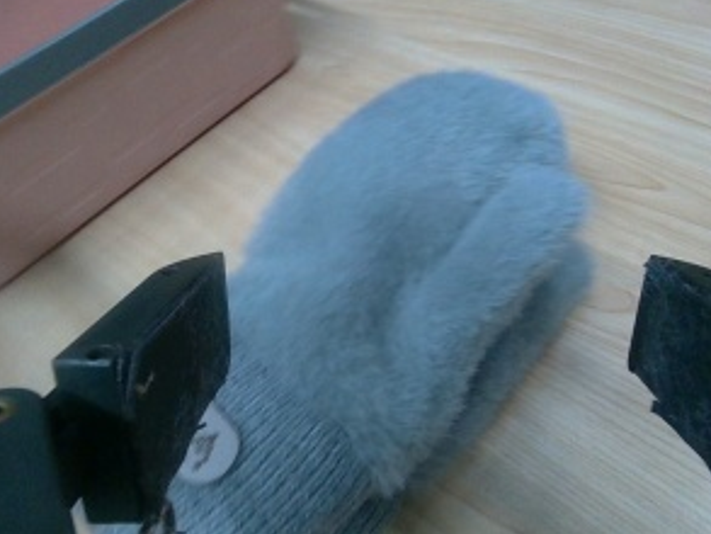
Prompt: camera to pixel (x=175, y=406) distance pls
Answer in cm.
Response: Roughly 7.9 centimeters from the viewpoint.

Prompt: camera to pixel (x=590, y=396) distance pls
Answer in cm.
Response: Roughly 18.5 centimeters from the viewpoint.

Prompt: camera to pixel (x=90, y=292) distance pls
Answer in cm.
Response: Roughly 26.2 centimeters from the viewpoint.

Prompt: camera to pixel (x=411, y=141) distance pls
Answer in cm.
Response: Roughly 18.9 centimeters from the viewpoint.

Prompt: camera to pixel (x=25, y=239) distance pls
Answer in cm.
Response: Roughly 26.7 centimeters from the viewpoint.

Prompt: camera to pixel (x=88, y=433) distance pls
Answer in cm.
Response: Roughly 6.7 centimeters from the viewpoint.

